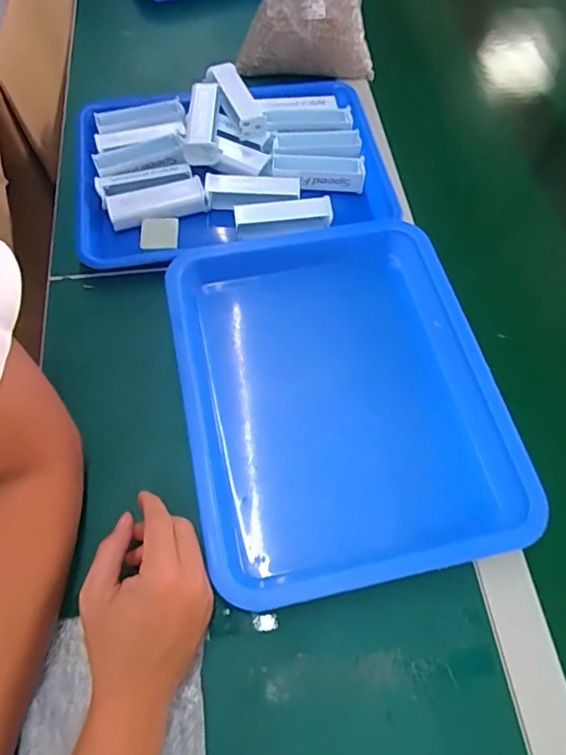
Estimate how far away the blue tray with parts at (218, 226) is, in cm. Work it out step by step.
Edges: (74, 193), (384, 163)
Physical size ≈ 34.5 cm
Apparent size = √((384 - 74)² + (193 - 163)²) = 311 px
Focal length ≈ 530 px
Depth = focal length · physical size / apparent size = 530 · 34.5 / 311 = 58.8 cm
